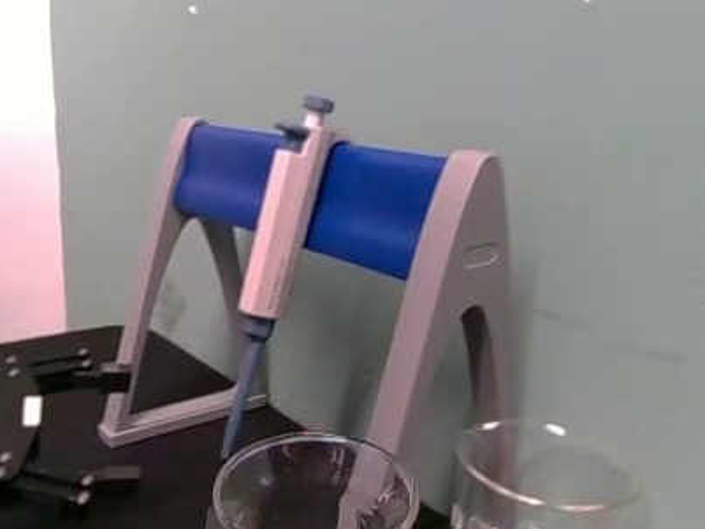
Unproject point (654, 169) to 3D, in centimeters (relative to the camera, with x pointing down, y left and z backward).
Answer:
(-4.9, -15.7, -38.4)

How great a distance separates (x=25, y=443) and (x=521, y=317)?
30.4cm

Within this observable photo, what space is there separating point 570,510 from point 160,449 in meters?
0.351

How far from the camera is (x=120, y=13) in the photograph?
80.3 centimetres

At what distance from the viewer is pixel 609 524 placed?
340 millimetres

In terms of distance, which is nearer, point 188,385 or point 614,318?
point 614,318

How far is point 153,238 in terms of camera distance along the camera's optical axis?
0.543 meters

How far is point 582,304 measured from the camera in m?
0.422

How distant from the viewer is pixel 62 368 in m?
0.379

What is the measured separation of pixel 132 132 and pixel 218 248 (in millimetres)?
301

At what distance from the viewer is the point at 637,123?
388 mm

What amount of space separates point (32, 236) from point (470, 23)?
2.574 ft

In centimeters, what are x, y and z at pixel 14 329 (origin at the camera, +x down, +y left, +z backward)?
(10.0, 52.3, -101.9)

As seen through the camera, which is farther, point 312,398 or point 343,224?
point 312,398

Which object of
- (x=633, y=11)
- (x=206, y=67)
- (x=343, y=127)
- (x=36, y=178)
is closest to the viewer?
(x=633, y=11)

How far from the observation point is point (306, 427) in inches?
24.73

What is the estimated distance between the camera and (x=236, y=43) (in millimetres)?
644

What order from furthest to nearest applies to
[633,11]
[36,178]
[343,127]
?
[36,178] > [343,127] > [633,11]

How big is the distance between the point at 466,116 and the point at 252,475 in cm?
34.9

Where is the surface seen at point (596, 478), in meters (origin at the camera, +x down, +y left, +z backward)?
(0.117, -0.132, -0.384)

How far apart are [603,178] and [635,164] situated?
0.018 meters

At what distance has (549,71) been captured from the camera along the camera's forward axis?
421mm
